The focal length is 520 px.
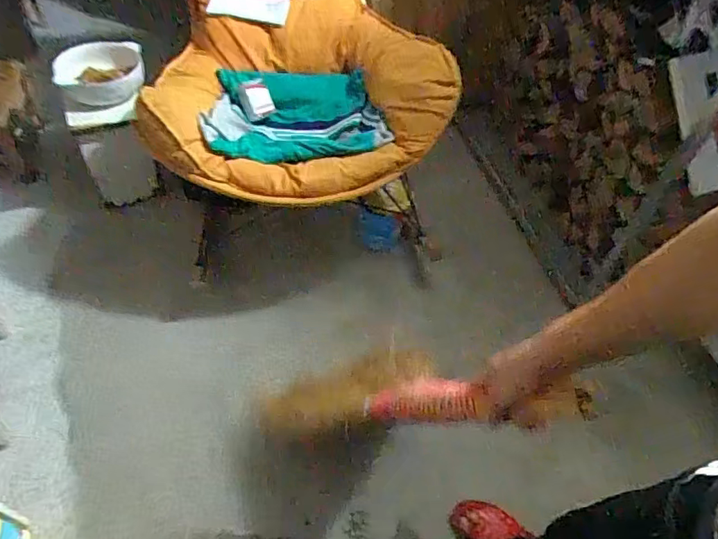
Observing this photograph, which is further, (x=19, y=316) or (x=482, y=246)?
(x=482, y=246)

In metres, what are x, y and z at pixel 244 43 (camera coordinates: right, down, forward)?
(-0.305, -0.601, 1.387)

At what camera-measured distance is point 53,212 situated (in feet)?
5.317

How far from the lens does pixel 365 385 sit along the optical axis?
4.628 feet

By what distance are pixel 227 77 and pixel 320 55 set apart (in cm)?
27.3

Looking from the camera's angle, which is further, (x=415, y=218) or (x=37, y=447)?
(x=415, y=218)

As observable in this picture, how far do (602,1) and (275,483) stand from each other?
1389 millimetres

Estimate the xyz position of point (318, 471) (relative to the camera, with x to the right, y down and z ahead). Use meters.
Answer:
(-0.089, 0.448, 1.156)

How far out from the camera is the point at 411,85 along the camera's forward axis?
1.319m

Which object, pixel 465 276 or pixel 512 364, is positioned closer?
pixel 512 364

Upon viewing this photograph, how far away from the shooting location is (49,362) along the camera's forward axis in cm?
129.1

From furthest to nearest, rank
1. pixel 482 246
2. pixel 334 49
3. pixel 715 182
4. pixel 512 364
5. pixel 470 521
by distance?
pixel 482 246
pixel 334 49
pixel 715 182
pixel 470 521
pixel 512 364

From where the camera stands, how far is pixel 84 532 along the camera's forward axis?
106.2 cm

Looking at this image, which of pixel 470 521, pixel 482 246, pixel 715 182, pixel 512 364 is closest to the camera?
pixel 512 364

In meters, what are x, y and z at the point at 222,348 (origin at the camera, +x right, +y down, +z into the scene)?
(-0.356, 0.205, 1.359)

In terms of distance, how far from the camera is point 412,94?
1.302m

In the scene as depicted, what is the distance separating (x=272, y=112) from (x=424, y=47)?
0.425 meters

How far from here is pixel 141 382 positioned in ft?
4.270

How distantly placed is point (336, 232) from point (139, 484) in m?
0.802

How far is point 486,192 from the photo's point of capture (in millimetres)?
1546

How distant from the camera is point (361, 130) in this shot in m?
1.299

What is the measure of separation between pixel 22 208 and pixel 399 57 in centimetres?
123.6

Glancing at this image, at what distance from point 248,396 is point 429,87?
2.849 ft
